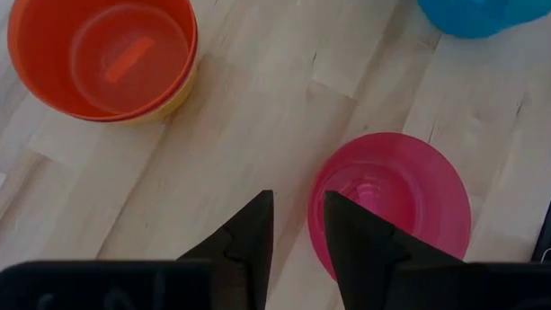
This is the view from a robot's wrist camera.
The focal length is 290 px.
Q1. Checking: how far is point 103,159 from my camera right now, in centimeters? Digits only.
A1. 23.7

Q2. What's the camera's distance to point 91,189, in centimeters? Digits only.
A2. 23.4

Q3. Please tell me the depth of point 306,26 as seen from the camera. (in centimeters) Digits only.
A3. 26.4

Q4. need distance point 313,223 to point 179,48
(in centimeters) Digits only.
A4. 17.6

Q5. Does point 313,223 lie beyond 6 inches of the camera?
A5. Yes.

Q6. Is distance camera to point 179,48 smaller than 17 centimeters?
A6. No.

